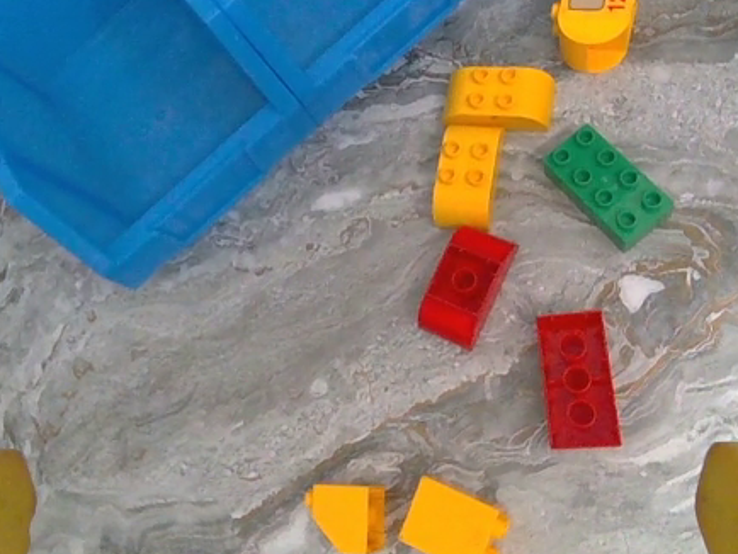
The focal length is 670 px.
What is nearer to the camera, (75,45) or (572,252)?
(572,252)

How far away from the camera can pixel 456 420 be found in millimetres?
358

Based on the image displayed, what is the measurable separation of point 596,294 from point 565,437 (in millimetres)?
78

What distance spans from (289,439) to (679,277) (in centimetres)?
22.6

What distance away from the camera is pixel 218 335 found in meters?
0.413

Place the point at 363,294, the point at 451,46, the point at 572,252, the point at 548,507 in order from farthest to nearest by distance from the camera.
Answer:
the point at 451,46 → the point at 363,294 → the point at 572,252 → the point at 548,507

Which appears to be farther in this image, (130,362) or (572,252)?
(130,362)

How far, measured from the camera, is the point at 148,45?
49.1 cm

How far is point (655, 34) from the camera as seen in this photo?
38.0 cm

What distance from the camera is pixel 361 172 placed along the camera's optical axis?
1.356 feet

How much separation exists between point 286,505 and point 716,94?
0.326 m

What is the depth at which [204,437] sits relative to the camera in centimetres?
39.7

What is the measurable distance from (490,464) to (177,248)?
0.219m

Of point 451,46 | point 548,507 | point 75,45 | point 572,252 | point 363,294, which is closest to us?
point 548,507

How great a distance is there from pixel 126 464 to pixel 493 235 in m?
0.259

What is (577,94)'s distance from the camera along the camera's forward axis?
38.5 cm

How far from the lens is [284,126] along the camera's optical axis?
1.254ft

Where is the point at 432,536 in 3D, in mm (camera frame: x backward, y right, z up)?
(-317, 29, -120)

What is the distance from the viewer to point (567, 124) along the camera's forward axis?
38.2cm

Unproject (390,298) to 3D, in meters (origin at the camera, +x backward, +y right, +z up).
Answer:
(-0.386, 0.012, -0.012)

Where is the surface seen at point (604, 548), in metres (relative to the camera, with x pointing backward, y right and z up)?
(-0.323, 0.111, -0.127)

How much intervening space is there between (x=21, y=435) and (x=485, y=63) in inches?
15.07
